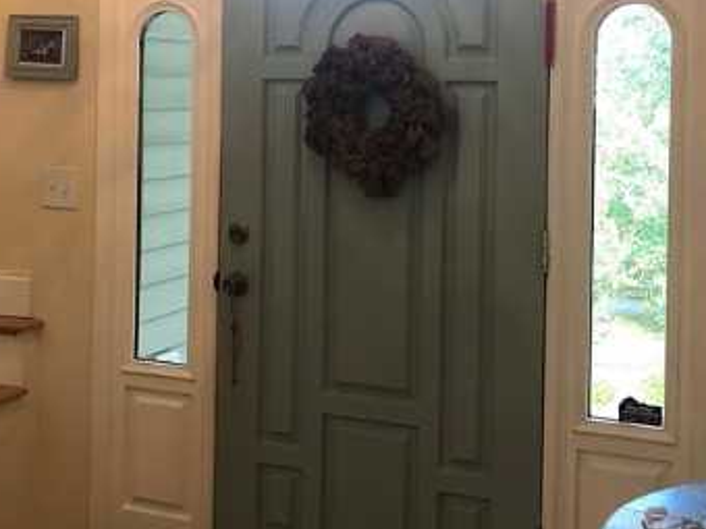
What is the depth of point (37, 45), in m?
3.829
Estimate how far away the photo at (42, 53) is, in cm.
384.2
